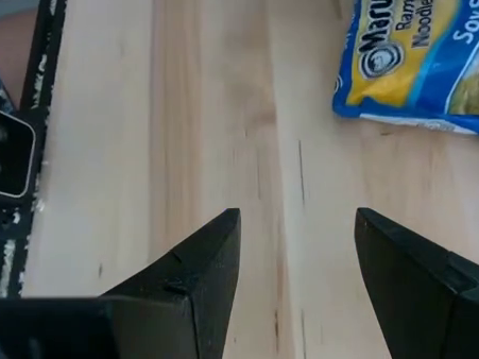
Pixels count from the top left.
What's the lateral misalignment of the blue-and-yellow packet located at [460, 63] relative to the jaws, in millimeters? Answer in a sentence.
Measured sideways from the fingers, the position of the blue-and-yellow packet located at [460, 63] is 75 millimeters to the right.
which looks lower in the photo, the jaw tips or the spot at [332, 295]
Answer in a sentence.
The spot at [332, 295] is lower in the photo.
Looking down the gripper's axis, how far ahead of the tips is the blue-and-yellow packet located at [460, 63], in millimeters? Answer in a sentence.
Moving straight along its axis, the tool tip reaches the level of the blue-and-yellow packet located at [460, 63] after 70 millimeters.
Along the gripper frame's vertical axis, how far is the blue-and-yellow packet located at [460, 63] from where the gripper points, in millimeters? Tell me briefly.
Move the gripper 45 millimeters up.
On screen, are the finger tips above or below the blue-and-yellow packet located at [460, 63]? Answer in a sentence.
In the photo, the finger tips are below the blue-and-yellow packet located at [460, 63].
